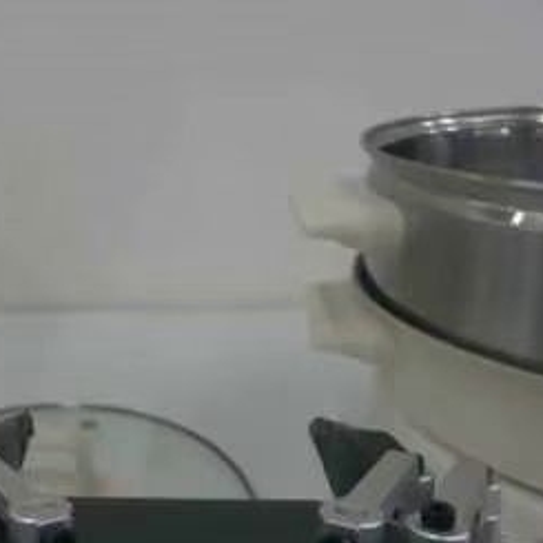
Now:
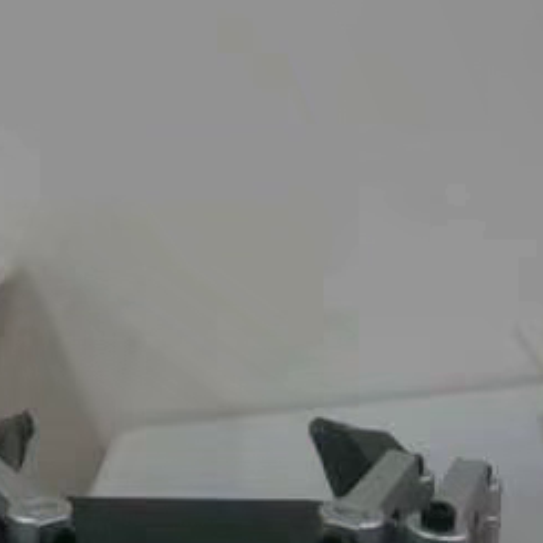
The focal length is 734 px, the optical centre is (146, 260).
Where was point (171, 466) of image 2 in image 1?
out of view
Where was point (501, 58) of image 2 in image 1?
out of view
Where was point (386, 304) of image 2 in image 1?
[215, 214]
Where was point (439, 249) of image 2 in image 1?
[270, 167]
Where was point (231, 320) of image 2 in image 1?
[67, 212]
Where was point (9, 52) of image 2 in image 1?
out of view
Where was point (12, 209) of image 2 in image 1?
out of view
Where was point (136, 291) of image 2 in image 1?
out of view
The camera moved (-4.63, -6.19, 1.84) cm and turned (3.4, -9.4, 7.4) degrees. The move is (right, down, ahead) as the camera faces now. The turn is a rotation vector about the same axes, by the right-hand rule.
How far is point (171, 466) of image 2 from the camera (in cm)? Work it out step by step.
In image 1: out of view, so can't triangulate
Estimated depth ~ 69.8 cm
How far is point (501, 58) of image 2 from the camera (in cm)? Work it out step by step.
In image 1: out of view, so can't triangulate
Estimated depth ~ 64.2 cm
